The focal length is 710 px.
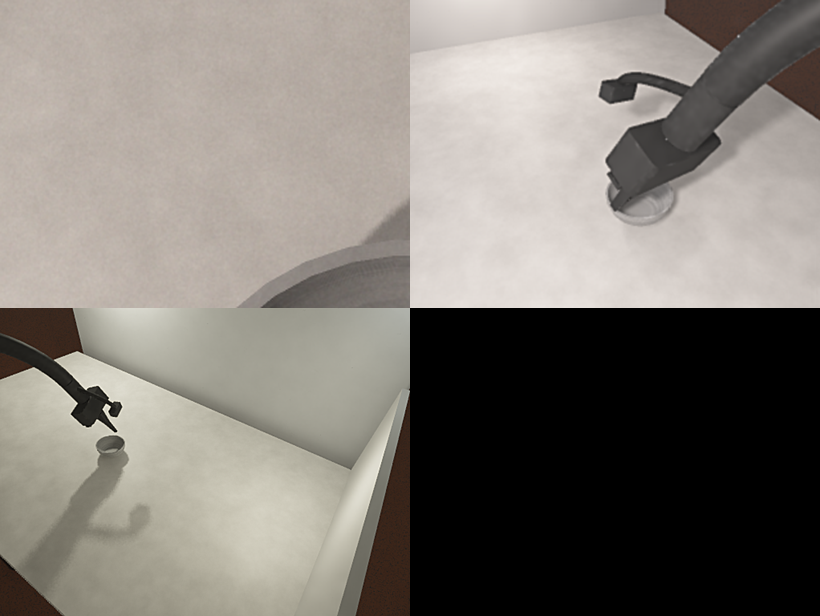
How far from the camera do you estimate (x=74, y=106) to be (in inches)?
7.96

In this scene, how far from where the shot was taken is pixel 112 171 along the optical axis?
0.20 metres

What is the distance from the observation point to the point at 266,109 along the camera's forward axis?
188 millimetres

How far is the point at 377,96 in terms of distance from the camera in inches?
7.15

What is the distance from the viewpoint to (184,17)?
0.649 feet

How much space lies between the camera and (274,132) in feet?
0.61
